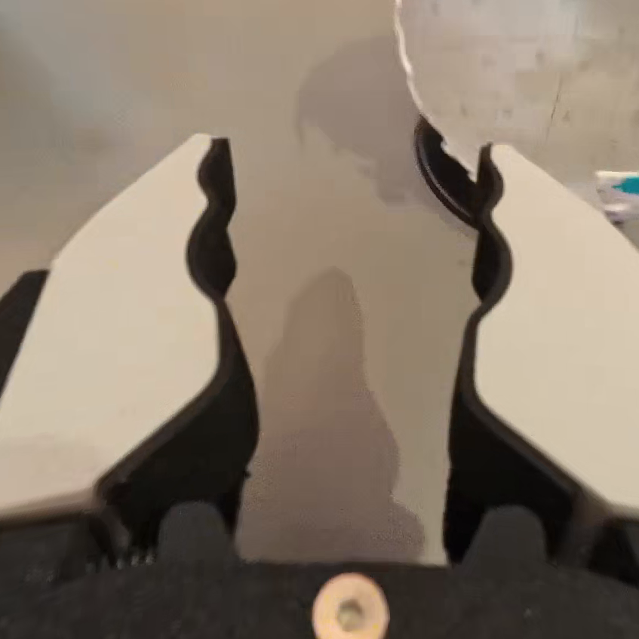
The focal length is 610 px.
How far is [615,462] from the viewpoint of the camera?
68 mm

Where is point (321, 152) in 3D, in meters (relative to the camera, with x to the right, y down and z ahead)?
(0.001, -0.068, 0.229)

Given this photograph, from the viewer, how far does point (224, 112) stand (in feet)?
0.771

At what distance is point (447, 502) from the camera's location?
18.1 centimetres

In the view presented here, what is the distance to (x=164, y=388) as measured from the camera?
7.6 cm

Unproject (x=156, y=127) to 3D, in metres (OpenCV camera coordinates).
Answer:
(-0.063, -0.076, 0.229)

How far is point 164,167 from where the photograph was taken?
11.0 cm

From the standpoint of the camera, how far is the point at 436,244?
216 millimetres

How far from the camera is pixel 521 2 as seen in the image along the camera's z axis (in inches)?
5.36

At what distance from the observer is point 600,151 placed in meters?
0.150

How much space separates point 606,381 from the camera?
0.075 meters

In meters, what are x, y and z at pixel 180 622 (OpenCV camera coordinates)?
(-0.011, 0.023, 0.055)
